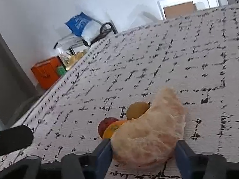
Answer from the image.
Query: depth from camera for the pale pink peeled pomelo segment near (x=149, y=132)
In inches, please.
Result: 6.3 in.
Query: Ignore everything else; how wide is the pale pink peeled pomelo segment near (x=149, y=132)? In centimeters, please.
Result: 3.9 cm.
